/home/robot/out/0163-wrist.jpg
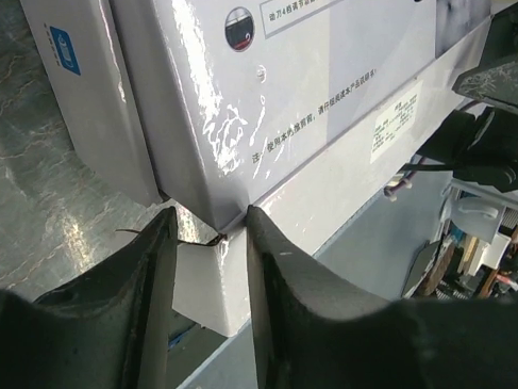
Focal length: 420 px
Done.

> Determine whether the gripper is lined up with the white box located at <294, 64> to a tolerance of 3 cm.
No.
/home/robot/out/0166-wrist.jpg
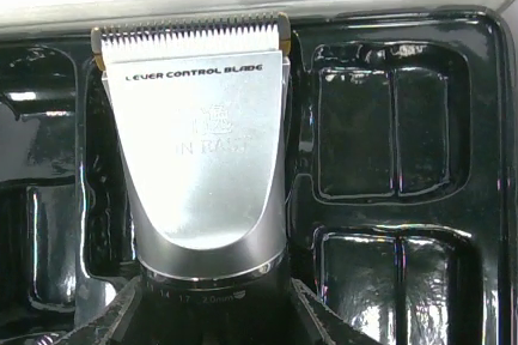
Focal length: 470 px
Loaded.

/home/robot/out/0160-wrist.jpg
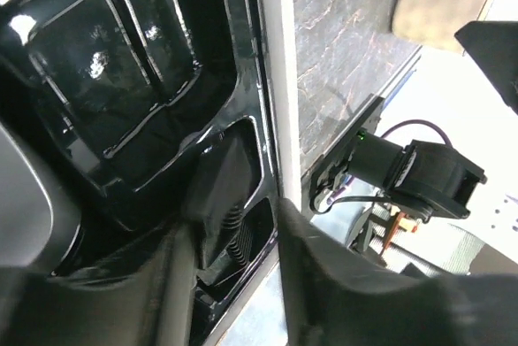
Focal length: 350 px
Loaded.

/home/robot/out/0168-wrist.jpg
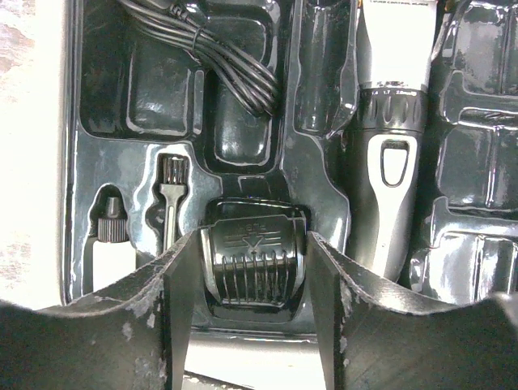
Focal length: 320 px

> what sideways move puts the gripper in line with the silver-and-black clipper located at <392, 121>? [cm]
That's 6.9 cm to the right.
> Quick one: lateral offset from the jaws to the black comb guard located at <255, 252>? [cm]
0.1 cm to the right to line up with the black comb guard located at <255, 252>.
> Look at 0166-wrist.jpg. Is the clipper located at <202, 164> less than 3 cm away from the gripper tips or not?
No.
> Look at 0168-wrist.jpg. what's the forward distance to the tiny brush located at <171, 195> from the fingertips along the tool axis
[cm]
Something like 2.1 cm.
